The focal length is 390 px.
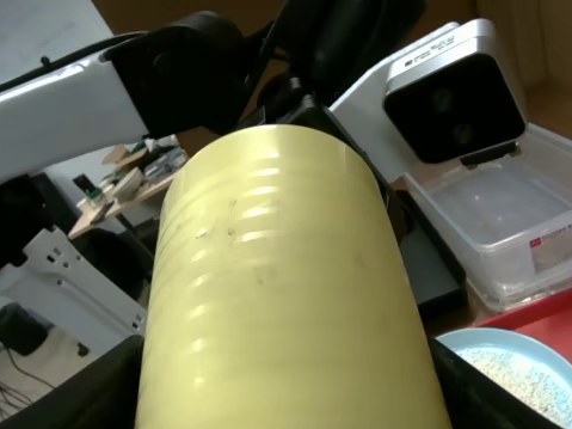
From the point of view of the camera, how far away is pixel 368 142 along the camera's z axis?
7.06 inches

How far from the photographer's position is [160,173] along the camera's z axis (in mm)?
2056

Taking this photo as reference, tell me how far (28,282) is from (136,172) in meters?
1.89

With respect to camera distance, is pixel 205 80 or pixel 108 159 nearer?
pixel 205 80

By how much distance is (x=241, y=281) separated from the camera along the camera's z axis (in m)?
0.07

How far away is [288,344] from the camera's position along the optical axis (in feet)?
0.22

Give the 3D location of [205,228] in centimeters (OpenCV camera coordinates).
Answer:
(-1.8, 0.3, 8.6)

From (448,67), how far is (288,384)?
5.01 inches

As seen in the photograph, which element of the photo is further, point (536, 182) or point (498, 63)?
point (536, 182)

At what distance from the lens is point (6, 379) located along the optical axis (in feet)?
8.21

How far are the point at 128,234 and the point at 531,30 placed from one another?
232.3cm

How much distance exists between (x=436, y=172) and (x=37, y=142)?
25.77 inches

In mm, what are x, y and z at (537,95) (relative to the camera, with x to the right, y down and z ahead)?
(534, -253, 818)

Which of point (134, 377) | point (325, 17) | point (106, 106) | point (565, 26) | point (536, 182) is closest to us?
point (134, 377)

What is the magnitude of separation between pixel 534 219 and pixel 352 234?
58.7 centimetres

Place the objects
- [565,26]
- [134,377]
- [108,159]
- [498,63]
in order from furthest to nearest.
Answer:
[108,159] > [565,26] > [498,63] > [134,377]

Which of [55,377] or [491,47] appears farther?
[55,377]

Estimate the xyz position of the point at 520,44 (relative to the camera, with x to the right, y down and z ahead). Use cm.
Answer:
(49.0, -35.5, 80.8)

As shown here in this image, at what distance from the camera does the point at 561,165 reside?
20.64 inches

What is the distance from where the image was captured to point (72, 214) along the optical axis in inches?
93.47

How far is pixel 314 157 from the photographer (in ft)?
0.32

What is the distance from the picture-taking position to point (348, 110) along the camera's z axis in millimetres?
178
